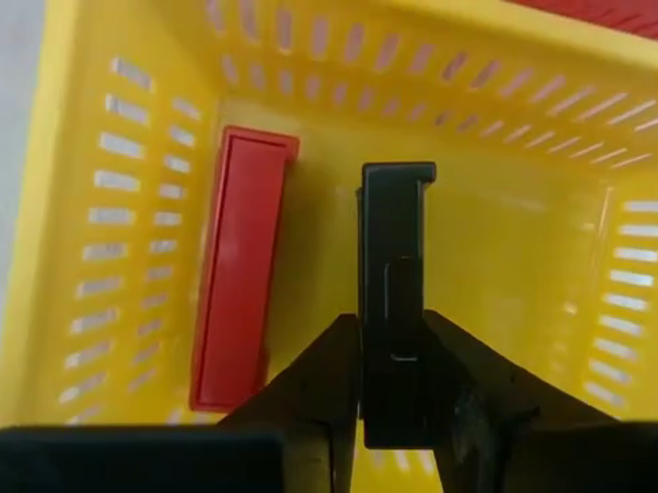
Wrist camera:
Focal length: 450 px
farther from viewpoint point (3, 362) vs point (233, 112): point (233, 112)
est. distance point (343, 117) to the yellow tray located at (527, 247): 6.8 cm
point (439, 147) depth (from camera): 12.8 cm
